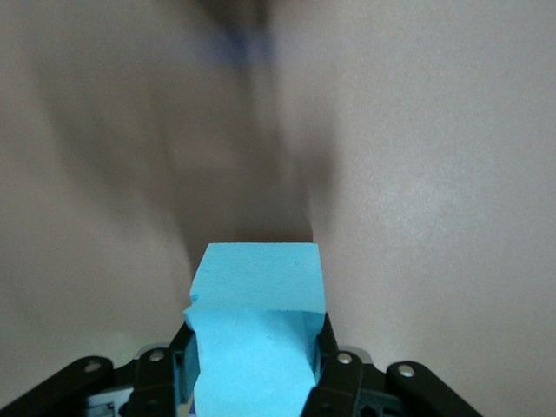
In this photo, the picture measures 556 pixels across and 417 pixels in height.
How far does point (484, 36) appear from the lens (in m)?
0.144

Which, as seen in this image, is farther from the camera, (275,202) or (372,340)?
(372,340)

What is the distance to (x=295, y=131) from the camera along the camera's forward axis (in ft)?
0.546

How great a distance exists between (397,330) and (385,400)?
0.108m

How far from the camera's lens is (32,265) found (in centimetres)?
21.4

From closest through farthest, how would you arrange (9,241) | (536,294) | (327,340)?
(327,340) → (536,294) → (9,241)

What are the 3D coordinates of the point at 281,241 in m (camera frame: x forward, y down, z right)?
(0.189, 0.016, 0.000)

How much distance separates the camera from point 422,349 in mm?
207

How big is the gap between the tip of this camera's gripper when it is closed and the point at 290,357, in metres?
0.037

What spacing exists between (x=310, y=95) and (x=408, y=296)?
0.409 ft

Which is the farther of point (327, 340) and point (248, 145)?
point (248, 145)

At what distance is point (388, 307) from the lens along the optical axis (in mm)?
198

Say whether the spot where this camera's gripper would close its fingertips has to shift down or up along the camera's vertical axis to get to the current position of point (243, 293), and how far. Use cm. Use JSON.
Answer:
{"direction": "up", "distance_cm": 3.0}

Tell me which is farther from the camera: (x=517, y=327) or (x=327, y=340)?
(x=517, y=327)

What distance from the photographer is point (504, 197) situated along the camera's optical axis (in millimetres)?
168

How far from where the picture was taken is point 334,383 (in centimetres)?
9.8

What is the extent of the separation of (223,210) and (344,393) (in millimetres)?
118

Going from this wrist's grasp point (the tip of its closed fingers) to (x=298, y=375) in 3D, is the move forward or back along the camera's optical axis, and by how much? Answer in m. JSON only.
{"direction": "back", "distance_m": 0.031}

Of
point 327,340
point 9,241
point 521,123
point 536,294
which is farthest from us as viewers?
point 9,241

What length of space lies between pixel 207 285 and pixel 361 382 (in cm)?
7.1

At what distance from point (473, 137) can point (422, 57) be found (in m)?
0.045

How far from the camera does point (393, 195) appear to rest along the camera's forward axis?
0.568ft

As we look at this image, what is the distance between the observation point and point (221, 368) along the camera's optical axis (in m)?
0.134

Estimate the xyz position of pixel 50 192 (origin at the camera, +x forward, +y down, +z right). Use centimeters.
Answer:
(19.3, -1.2, -13.3)

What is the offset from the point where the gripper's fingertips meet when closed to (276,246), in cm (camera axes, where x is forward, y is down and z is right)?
(0.8, -4.5, 0.8)

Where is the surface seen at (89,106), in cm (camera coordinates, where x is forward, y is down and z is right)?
(17.2, -5.5, -9.9)

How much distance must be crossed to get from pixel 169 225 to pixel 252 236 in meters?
0.048
